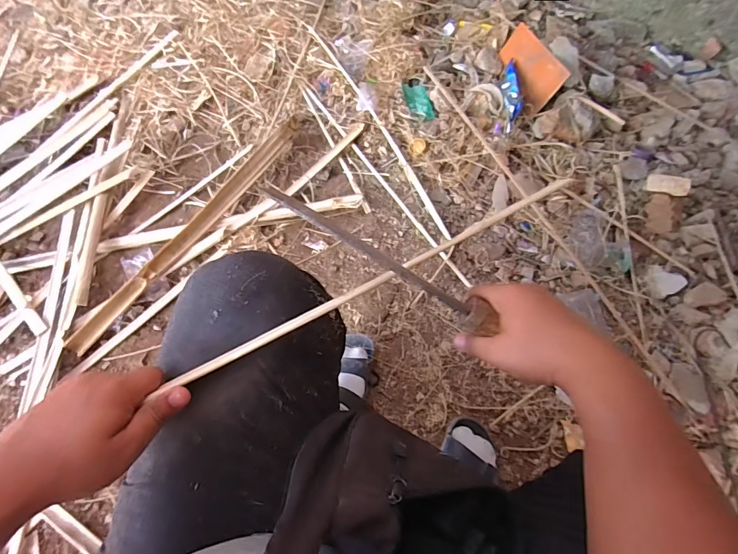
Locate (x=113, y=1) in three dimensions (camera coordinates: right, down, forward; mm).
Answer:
(-764, -821, 1180)

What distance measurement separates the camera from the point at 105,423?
0.293 meters

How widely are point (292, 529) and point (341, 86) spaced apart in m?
1.020

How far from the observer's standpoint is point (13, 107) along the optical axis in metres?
1.080

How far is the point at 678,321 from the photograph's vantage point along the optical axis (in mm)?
806

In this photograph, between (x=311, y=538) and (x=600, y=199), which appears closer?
(x=311, y=538)

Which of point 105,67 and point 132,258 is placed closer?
point 132,258

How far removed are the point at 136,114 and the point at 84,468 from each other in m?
0.987

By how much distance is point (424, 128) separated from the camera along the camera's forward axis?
96.7cm

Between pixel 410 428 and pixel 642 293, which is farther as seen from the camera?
pixel 642 293

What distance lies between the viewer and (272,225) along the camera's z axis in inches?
35.70

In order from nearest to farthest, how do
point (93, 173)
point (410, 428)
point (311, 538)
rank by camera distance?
point (311, 538), point (410, 428), point (93, 173)

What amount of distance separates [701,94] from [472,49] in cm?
61.3

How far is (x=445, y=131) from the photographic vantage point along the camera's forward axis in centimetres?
97.2

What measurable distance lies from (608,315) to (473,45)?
75.8cm

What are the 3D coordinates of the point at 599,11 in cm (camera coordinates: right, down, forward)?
(67.6, -77.7, 115.8)

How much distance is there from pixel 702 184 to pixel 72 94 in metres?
1.561

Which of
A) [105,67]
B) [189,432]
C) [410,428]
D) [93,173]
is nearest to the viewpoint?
[189,432]

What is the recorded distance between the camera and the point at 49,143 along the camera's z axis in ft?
3.293

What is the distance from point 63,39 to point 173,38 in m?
0.359

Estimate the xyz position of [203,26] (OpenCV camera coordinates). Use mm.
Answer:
(-452, -682, 1078)

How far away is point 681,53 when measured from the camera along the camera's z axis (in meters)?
1.102

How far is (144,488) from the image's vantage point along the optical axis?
351 millimetres
